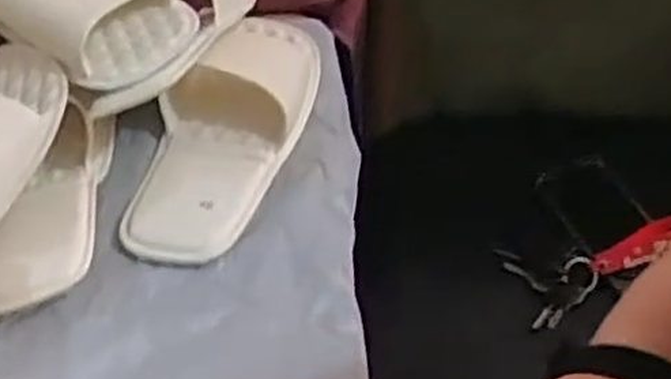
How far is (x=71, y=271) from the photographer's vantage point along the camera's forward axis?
545mm

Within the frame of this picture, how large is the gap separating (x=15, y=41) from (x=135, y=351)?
0.240 meters

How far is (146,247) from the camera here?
0.578 metres

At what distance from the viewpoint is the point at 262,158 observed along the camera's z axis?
2.076 feet

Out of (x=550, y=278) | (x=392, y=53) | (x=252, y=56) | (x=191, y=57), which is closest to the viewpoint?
(x=191, y=57)

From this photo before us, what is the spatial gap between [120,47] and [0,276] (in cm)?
16.9

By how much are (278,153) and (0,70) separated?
0.197 meters

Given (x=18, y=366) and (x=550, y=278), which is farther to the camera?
(x=550, y=278)

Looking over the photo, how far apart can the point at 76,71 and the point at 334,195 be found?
192mm

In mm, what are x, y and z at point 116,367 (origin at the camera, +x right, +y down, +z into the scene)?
(-128, 103, 522)

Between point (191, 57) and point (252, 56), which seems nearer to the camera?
point (191, 57)

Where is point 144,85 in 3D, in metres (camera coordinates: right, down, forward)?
(-0.123, -0.067, 0.575)

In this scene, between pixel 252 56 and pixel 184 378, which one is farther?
pixel 252 56

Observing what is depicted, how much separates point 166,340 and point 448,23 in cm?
60.0

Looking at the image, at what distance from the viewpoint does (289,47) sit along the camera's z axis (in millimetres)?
710

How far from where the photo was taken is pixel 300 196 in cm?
61.2

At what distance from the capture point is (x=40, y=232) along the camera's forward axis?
57.5 centimetres

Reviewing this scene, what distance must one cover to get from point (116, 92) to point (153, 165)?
0.269 feet

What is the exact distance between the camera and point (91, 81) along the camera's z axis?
0.579m

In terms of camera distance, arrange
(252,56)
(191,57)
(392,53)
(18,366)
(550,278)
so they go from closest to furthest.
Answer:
(18,366)
(191,57)
(252,56)
(550,278)
(392,53)

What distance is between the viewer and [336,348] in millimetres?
538

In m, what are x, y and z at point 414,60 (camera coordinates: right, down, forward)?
(0.091, -0.148, 1.034)

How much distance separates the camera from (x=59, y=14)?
60.0cm
